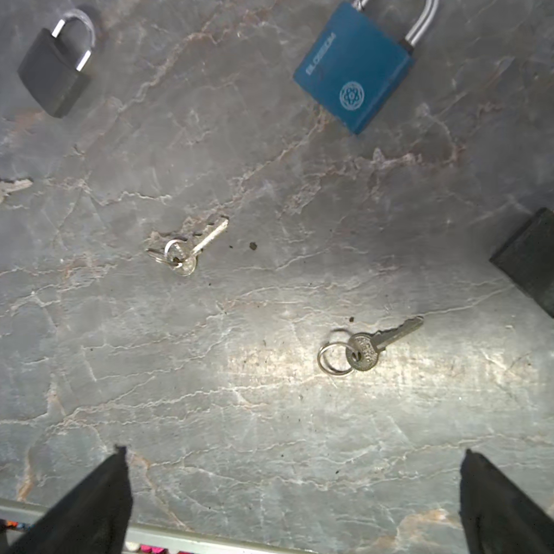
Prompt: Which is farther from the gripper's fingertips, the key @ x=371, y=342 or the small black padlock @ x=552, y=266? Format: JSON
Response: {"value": "small black padlock"}

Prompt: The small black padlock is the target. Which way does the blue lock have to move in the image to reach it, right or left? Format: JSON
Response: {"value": "right"}

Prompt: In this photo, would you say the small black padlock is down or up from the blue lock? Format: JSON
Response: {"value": "down"}

